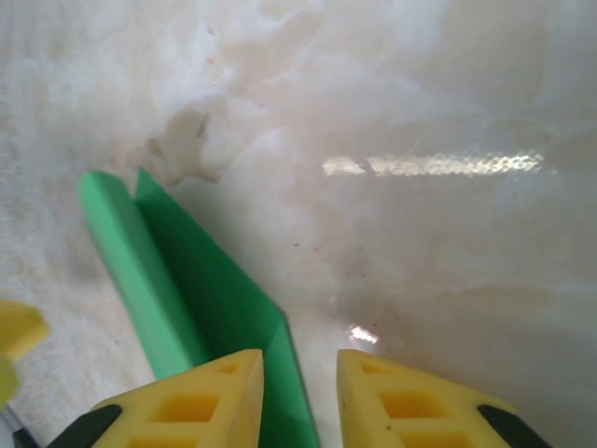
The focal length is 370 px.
Query: Which is more close to camera, the spot at column 256, row 39 or the spot at column 550, row 420? Reply in plain English.
Result: The spot at column 550, row 420 is closer.
Query: Which is more close to camera, the spot at column 88, row 56 or the spot at column 41, row 251? Reply in plain English.
Result: The spot at column 88, row 56 is closer.
Query: Which is more close to camera, the spot at column 581, row 327 or the spot at column 363, row 242? Reply in plain English.
Result: The spot at column 581, row 327 is closer.
Query: Give the depth of the spot at column 99, row 67 relative to the camera. I need it in millimetres. Reply in plain English.
Result: It's roughly 165 millimetres from the lens.
Query: Find the distance between the spot at column 581, row 327 and the spot at column 256, row 39. I need it in millimetres. Reply in plain English.
Result: Estimated: 107 millimetres.
